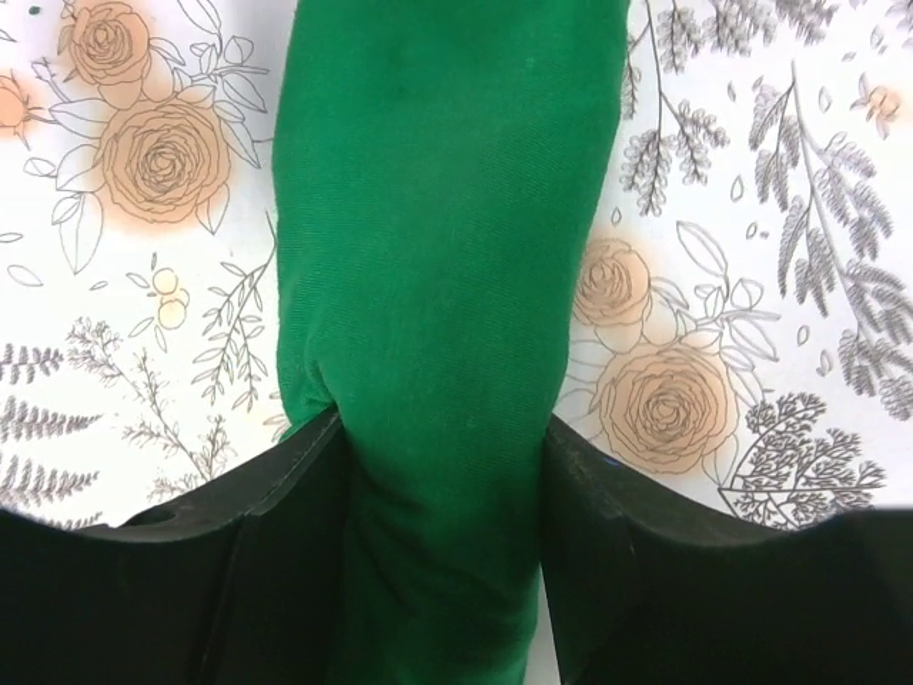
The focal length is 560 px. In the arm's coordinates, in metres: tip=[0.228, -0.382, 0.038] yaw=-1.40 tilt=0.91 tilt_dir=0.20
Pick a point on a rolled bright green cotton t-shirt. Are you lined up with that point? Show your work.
Rolled bright green cotton t-shirt: at (442, 186)
Spot straight below the gripper: (440, 415)
Offset right in the picture ≈ 0.003 m
Offset up in the picture ≈ 0.050 m
Picture right, in the arm's axes = (cos(yaw), sin(yaw)) = (cos(-1.40), sin(-1.40)) = (0.170, -0.985)
Picture up, in the arm's axes = (-sin(yaw), cos(yaw)) = (0.985, 0.170)
Move = offset right * picture right + offset up * picture up = 0.003 * (0.170, -0.985) + 0.050 * (0.985, 0.170) = (0.050, 0.006) m
New position = tip + move = (0.228, -0.382) + (0.050, 0.006) = (0.278, -0.376) m
Length of the move = sqrt(0.050^2 + 0.006^2) = 0.050 m
Lined up (within 0.02 m)? 0.050 >= 0.02, so no
